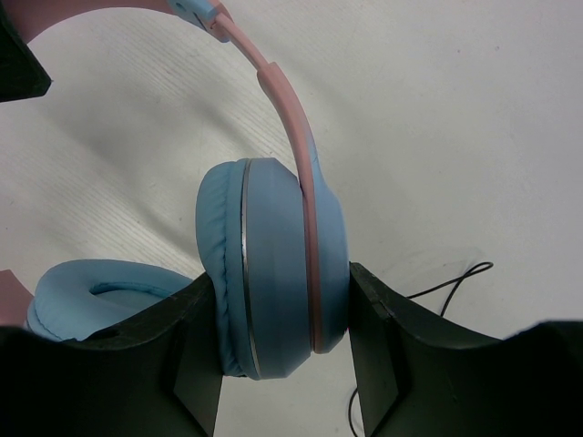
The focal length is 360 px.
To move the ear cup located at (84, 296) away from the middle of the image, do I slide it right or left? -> Left
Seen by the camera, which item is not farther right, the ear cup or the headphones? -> The ear cup
